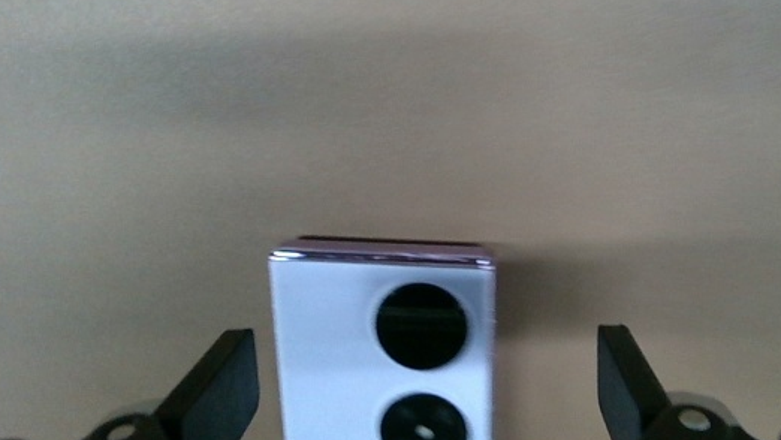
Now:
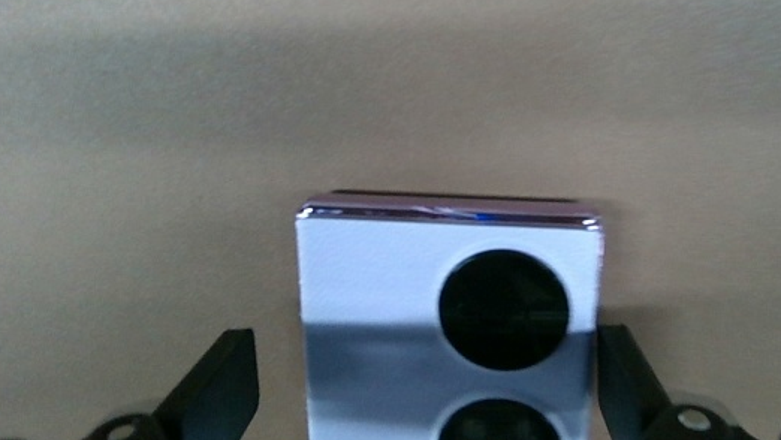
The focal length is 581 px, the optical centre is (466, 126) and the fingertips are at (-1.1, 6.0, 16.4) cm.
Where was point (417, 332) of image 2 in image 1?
[359, 345]
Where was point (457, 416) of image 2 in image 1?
[391, 406]
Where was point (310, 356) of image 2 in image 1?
[283, 362]
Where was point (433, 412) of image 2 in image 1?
[373, 403]
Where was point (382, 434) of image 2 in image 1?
[336, 420]
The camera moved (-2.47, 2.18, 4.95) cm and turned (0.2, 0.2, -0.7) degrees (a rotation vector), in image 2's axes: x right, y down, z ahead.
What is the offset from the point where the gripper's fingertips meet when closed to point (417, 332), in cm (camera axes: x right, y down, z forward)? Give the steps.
In image 1: (359, 345)
Lens distortion: small
Corrected for the turn = (359, 345) rotated by (-0.2, -0.2, 0.7) degrees = (354, 346)
Disparity in x = 354 - 417 = -63 px
Pixels from centre = 354 - 466 = -112 px
Depth = (focal length * move right - pixels from centre * move ahead) / disparity = (581 * (-2.47) - (-112) * 4.95) / (-63) = (-1435.07 - (-554.4)) / (-63) = -880.67 / (-63) = 14.0 cm
Right of the camera = (x - centre x) * depth / focal length = (417 - 466) * 14.0 / 581 = -1.2 cm
Down from the camera = (y - centre y) * depth / focal length = (332 - 126) * 14.0 / 581 = 5.0 cm
From the fingertips = (right, down, depth) - fingertips = (-1.2, 5.0, 14.0) - (-1.1, 6.0, 16.4) = (-0.1, -1.0, -2.4) cm
Between the fingers? maybe
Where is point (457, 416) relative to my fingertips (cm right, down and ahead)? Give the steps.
In image 1: (391, 406)
Lens distortion: small
Corrected for the turn = (391, 406) rotated by (-0.2, -0.2, 0.7) degrees = (385, 408)
Disparity in x = 385 - 457 = -72 px
Pixels from centre = 385 - 466 = -81 px
Depth = (focal length * move right - pixels from centre * move ahead) / disparity = (581 * (-2.47) - (-81) * 4.95) / (-72) = (-1435.07 - (-400.95)) / (-72) = -1034.12 / (-72) = 14.4 cm
Right of the camera = (x - centre x) * depth / focal length = (457 - 466) * 14.4 / 581 = -0.2 cm
Down from the camera = (y - centre y) * depth / focal length = (416 - 126) * 14.4 / 581 = 7.2 cm
From the fingertips = (right, down, depth) - fingertips = (-0.2, 7.2, 14.4) - (-1.1, 6.0, 16.4) = (0.9, 1.2, -2.0) cm
Between the fingers? maybe
